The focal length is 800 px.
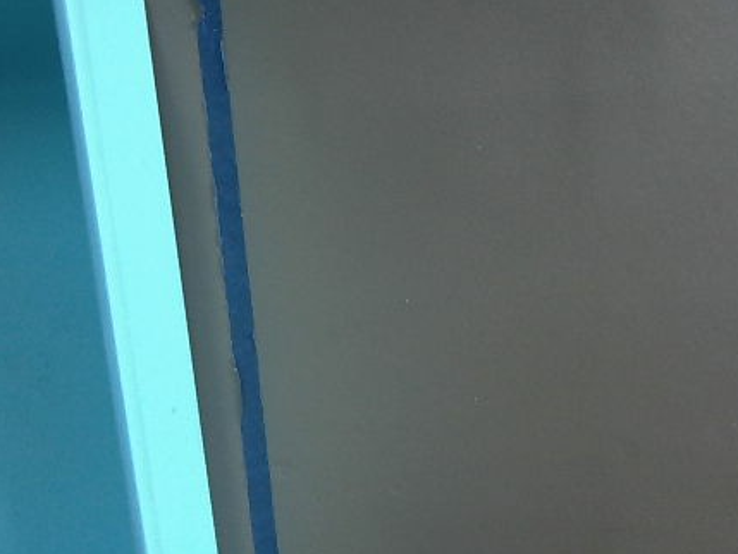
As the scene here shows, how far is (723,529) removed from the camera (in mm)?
345

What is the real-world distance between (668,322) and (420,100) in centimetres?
13.9

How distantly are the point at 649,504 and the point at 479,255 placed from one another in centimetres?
13.5

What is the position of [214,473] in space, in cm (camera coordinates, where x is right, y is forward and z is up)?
(-6.4, 34.5, -8.2)

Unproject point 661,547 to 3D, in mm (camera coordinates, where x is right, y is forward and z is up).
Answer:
(129, 347, -120)

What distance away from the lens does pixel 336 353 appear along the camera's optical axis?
333mm

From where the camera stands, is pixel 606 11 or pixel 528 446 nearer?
pixel 606 11

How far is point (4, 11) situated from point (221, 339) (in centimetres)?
14.8

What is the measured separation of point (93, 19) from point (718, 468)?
299mm

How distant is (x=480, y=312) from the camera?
1.074 ft

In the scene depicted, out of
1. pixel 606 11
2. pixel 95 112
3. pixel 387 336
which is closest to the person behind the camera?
pixel 95 112

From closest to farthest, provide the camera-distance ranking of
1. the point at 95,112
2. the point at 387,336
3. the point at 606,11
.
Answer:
1. the point at 95,112
2. the point at 606,11
3. the point at 387,336

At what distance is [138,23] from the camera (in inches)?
11.48

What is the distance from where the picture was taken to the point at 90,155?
0.217 m

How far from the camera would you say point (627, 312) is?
0.326m

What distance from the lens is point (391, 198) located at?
0.319m

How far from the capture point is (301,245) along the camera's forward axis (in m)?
0.323

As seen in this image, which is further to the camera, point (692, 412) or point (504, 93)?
point (692, 412)

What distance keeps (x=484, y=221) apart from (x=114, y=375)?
15.5 cm

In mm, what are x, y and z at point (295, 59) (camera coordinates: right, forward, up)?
(-29, 308, 84)

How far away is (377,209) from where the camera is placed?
1.048 ft
